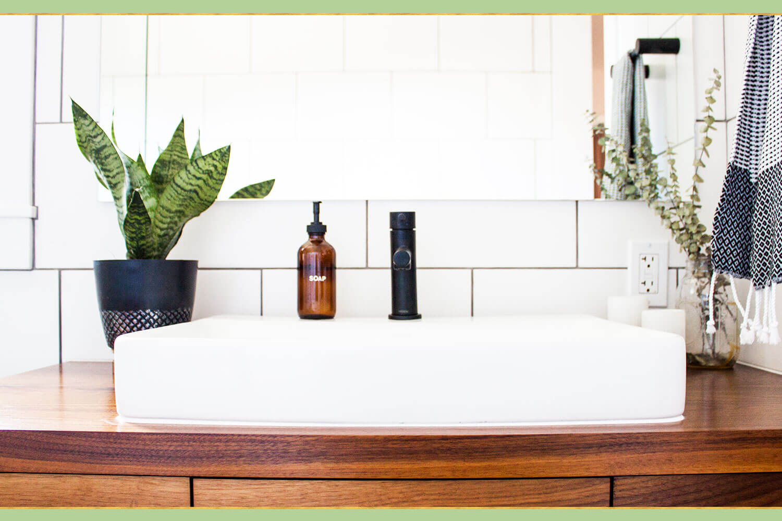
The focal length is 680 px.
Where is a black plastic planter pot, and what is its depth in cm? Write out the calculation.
Pixel: (144, 294)
Edges: (98, 303), (195, 283)
Span in the image = sqrt((195 - 98)**2 + (303 - 283)**2) = 99 px
Physical span ~ 14.8 cm
Distance = focal length * physical span / span in the image = 680 * 14.8 / 99 = 101.7 cm
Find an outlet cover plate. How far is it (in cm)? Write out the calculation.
Pixel: (648, 271)
Edges: (644, 242), (655, 306)
Span in the image = sqrt((655 - 644)**2 + (306 - 242)**2) = 65 px
Physical span ~ 11.4 cm
Distance = focal length * physical span / span in the image = 680 * 11.4 / 65 = 119.3 cm
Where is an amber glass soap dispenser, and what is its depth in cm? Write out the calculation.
Pixel: (317, 272)
Edges: (317, 201), (318, 318)
Span in the image = sqrt((318 - 317)**2 + (318 - 201)**2) = 117 px
Physical span ~ 18.7 cm
Distance = focal length * physical span / span in the image = 680 * 18.7 / 117 = 108.7 cm
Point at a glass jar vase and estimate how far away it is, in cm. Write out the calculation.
Pixel: (698, 317)
Edges: (698, 256), (717, 368)
Span in the image = sqrt((717 - 698)**2 + (368 - 256)**2) = 114 px
Physical span ~ 18.2 cm
Distance = focal length * physical span / span in the image = 680 * 18.2 / 114 = 108.6 cm
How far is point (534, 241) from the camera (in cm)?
118.5
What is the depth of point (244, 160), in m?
1.20
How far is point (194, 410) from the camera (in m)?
0.80
